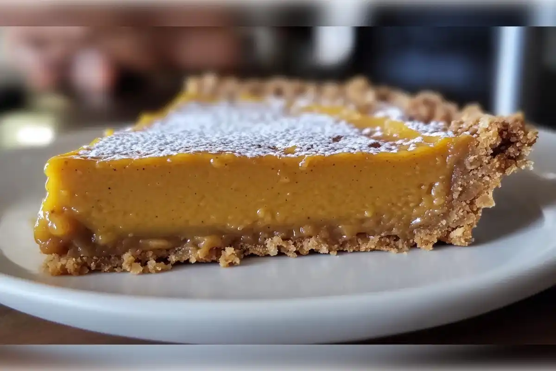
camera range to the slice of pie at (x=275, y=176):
0.174m
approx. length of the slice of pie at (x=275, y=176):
0.118m
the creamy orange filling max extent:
0.098m
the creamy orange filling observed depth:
0.175m
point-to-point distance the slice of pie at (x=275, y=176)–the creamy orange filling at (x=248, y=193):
0.008m
